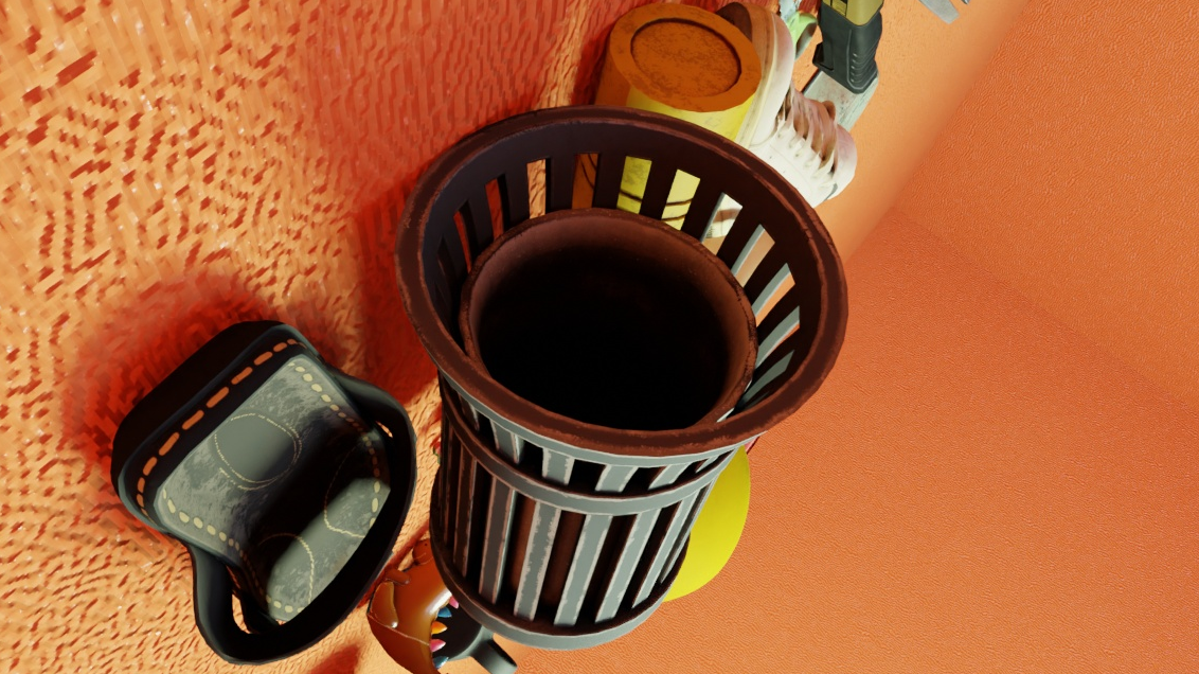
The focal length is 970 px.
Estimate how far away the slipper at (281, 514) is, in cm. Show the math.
Opposite edges: (194, 612), (412, 425)
Actual span parallel to the image plane ≈ 12.0 cm
Span in pixels = √((412 − 194)² + (612 − 425)²) = 287 px
Depth = focal length × actual span ÷ span in pixels = 970 × 12.0 ÷ 287 = 40.6 cm
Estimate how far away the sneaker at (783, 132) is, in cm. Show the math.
Opposite edges: (729, 3), (722, 235)
Actual span parallel to the image plane ≈ 13.9 cm
Span in pixels = √((729 − 722)² + (235 − 3)²) = 232 px
Depth = focal length × actual span ÷ span in pixels = 970 × 13.9 ÷ 232 = 58.1 cm
